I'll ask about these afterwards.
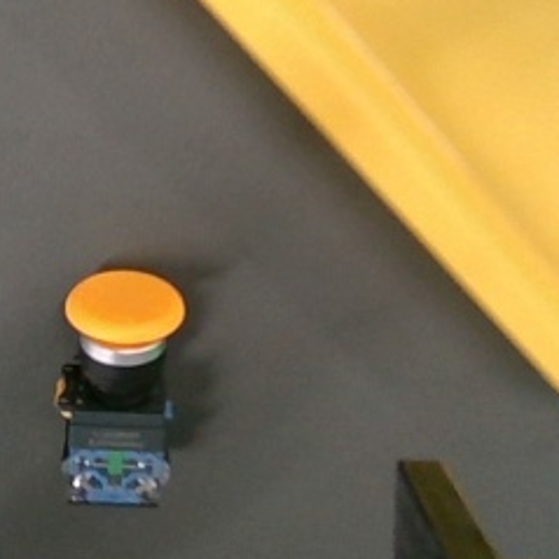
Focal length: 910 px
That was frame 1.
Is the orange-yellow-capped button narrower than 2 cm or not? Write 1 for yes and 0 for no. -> 0
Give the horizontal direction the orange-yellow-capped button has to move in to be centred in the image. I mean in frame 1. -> right
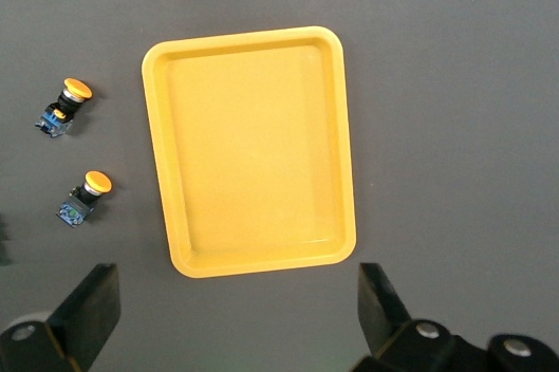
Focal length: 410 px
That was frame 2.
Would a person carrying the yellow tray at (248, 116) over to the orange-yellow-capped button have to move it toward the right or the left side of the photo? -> left
